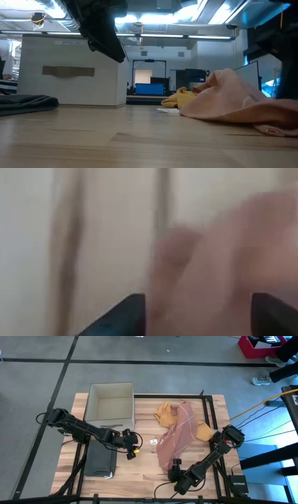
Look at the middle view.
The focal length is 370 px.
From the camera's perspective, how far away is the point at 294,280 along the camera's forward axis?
0.438ft

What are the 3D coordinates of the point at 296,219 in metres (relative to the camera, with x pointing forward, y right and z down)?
(0.142, 0.058, -0.012)

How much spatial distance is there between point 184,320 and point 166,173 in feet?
0.182

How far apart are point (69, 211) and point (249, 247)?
67mm

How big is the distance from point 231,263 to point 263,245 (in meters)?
0.015

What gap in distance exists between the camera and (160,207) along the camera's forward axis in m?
0.138

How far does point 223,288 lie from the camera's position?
13.2 cm

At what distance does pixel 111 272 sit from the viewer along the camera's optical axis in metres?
0.131

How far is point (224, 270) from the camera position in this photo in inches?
5.27

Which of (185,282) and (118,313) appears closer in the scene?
(118,313)

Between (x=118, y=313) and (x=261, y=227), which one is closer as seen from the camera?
(x=118, y=313)

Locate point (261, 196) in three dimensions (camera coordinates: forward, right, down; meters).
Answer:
(0.143, 0.044, -0.022)

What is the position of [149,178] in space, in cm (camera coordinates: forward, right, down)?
(14.0, 0.0, -2.7)

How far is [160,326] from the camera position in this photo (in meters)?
0.129

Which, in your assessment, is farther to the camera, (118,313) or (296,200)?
(296,200)

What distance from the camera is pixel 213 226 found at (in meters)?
0.138

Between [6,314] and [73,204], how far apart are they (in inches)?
1.73

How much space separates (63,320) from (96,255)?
25 mm

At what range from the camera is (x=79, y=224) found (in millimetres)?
133

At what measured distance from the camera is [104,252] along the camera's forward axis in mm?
132

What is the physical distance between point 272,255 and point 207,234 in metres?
0.025
